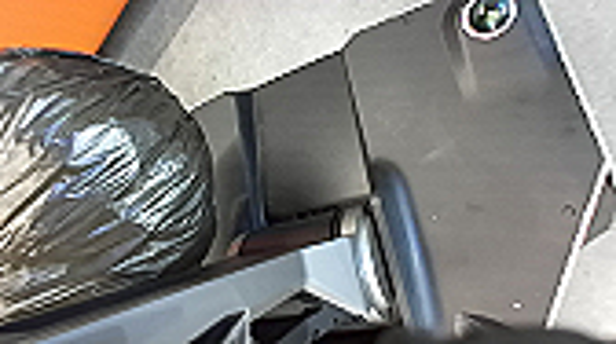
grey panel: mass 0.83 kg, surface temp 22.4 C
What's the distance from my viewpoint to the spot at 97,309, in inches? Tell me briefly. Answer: The spot at 97,309 sits about 7.1 inches away.
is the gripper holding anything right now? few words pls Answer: Nothing that I can see
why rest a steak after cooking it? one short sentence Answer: Resting lets the juices settle so less runs out when you cut it.
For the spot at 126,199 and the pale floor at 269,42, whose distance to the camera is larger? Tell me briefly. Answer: The pale floor at 269,42, I'd say.
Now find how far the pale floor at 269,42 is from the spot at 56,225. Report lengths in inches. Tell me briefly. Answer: Best guess: 27.9 inches.
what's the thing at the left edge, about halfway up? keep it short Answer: Something rounded in shiny, crinkled dark wrap
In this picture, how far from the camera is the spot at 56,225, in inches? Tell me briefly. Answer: Looks like 9.3 inches.
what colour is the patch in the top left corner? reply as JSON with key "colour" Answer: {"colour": "orange"}
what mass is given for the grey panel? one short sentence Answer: The grey panel's mass is given as 0.83 kg.
